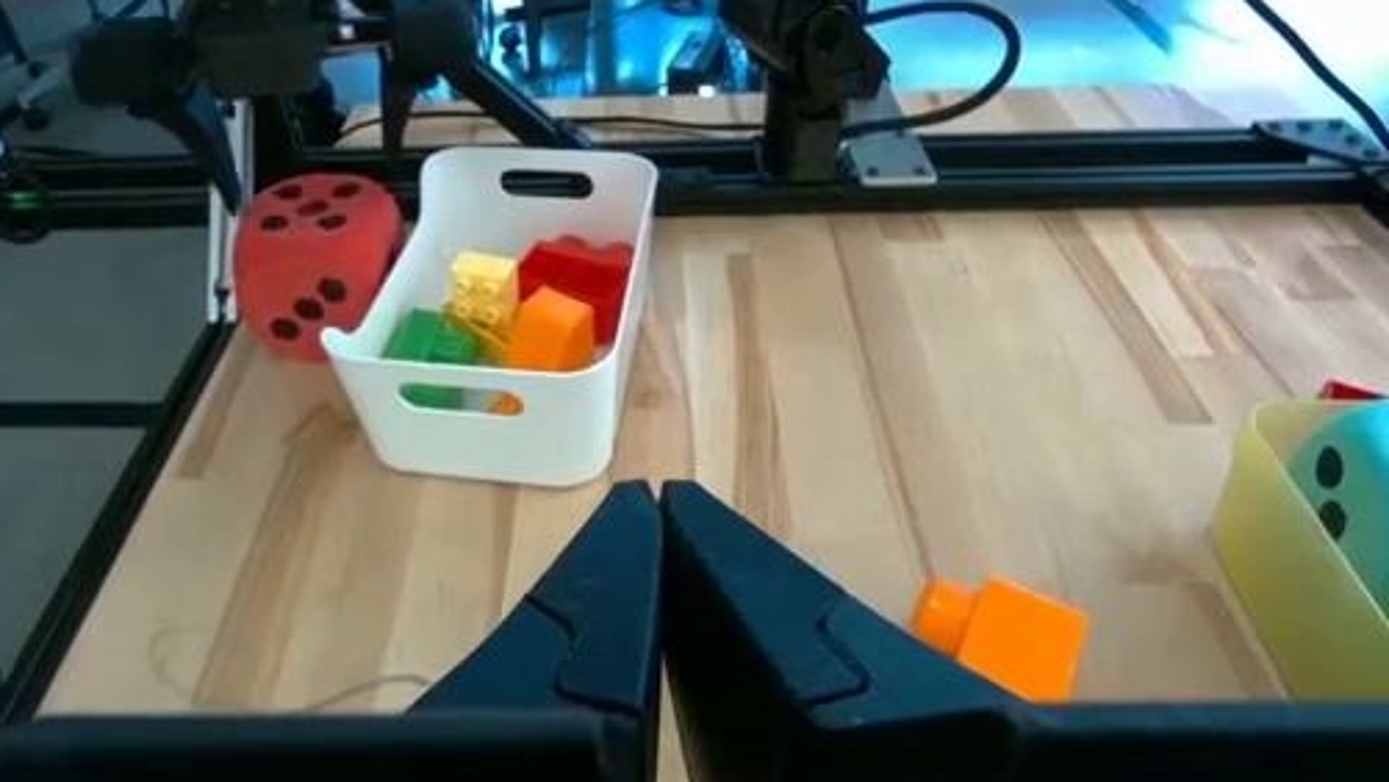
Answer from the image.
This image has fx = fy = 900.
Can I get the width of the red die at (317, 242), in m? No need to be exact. around 0.08 m
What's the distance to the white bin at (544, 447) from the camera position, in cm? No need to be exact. around 42 cm
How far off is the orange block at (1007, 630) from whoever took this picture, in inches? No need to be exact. around 13 in
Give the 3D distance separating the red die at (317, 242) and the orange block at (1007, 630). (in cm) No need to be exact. around 36 cm
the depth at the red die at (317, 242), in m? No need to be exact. around 0.47 m
